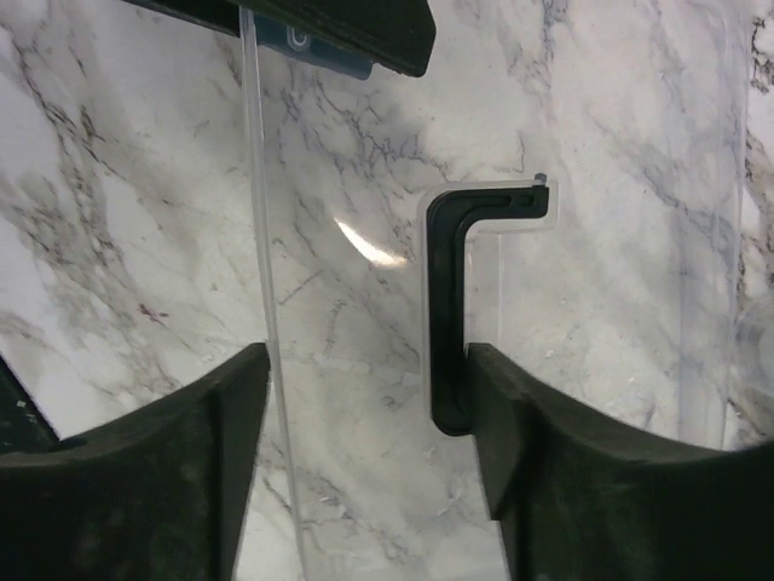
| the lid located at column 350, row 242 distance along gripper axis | 3 inches |
